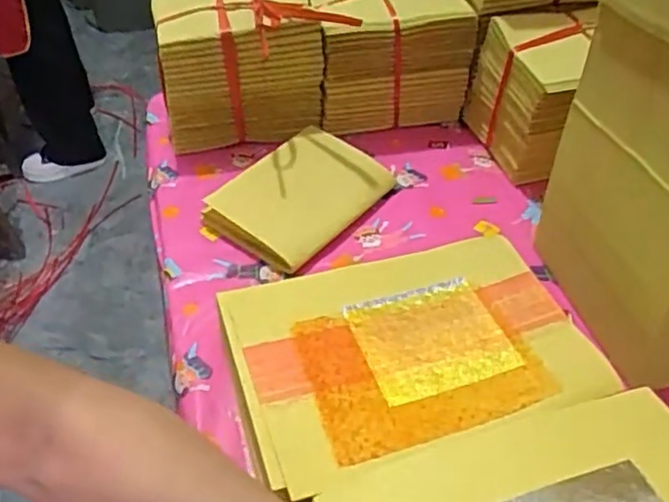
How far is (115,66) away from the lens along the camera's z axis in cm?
220.1

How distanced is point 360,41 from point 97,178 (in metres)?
1.314

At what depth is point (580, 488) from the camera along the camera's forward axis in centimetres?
38.9

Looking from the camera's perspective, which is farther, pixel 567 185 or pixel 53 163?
pixel 53 163

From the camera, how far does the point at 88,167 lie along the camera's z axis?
1771mm

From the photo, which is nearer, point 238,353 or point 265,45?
point 238,353

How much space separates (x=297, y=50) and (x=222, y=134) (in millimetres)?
122

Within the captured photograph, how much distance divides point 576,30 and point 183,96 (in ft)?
1.276

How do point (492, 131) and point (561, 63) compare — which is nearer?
point (561, 63)

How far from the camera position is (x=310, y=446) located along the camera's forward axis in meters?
0.418

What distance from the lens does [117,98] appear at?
6.986ft

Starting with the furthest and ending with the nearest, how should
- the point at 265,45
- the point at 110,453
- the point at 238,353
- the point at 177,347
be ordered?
1. the point at 265,45
2. the point at 177,347
3. the point at 238,353
4. the point at 110,453

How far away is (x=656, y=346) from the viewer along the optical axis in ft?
1.658

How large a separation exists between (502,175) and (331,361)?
0.317 metres

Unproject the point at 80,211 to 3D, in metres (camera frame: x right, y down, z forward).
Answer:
(-0.687, -0.106, 1.748)

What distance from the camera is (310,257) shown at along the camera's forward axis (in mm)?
593

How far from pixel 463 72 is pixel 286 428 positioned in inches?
17.28

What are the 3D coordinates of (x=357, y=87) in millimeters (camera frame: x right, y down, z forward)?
(24, -175, 696)

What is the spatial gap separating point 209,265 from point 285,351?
0.488 ft

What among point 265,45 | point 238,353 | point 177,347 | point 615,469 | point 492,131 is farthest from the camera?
point 492,131

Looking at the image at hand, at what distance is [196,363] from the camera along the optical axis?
50.6 cm

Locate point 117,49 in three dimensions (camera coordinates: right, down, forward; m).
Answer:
(-0.773, -0.720, 2.269)

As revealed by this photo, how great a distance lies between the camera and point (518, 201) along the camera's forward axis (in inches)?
25.90
